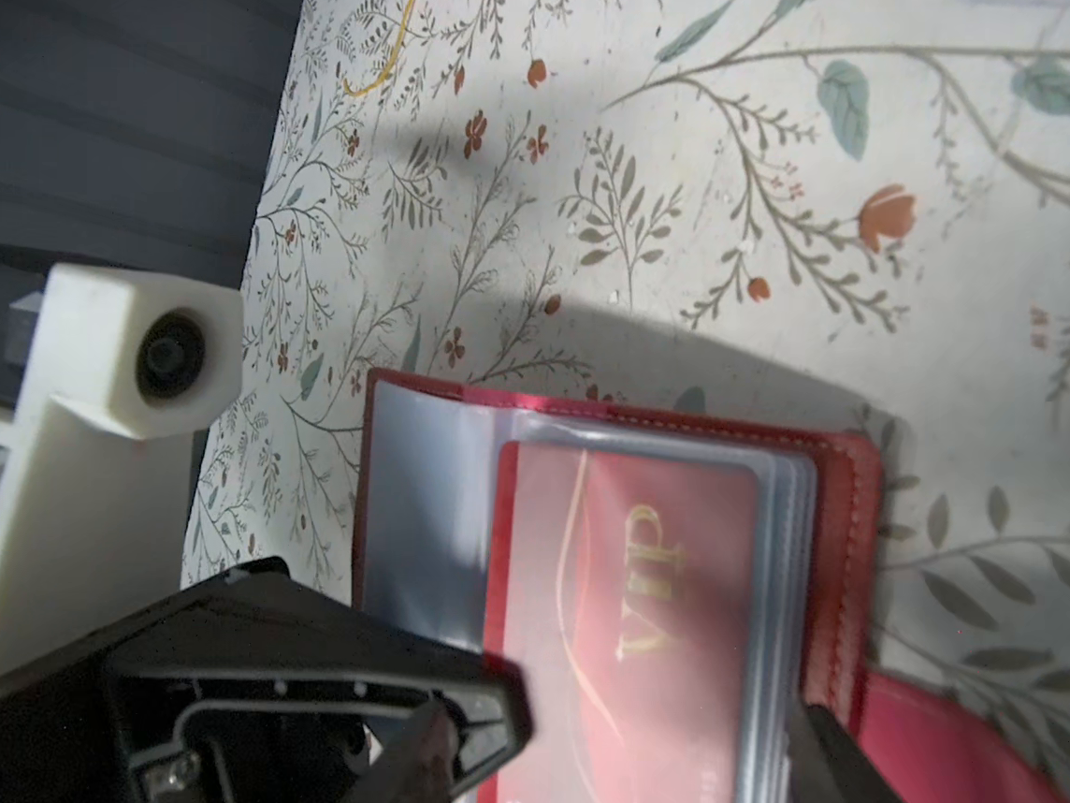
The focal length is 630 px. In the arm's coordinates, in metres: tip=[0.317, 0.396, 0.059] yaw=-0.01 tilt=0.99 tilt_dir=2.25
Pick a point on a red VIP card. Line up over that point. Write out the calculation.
Red VIP card: pixel (621, 567)
Spot straight below the gripper: (735, 712)
Offset right in the image ~ -0.019 m
Offset up in the image ~ 0.023 m
Image right, in the arm's axes = (cos(yaw), sin(yaw)) = (cos(-0.01), sin(-0.01)) = (1.000, -0.010)
Image up, in the arm's axes = (-sin(yaw), cos(yaw)) = (0.010, 1.000)
Move = offset right * image right + offset up * image up = -0.019 * (1.000, -0.010) + 0.023 * (0.010, 1.000) = (-0.019, 0.023) m
Goal = tip + move = (0.317, 0.396) + (-0.019, 0.023) = (0.298, 0.419) m
Length of the move = sqrt((-0.019)**2 + 0.023**2) = 0.030 m
Lined up to begin with (within 0.02 m)? 0.030 >= 0.02, so no
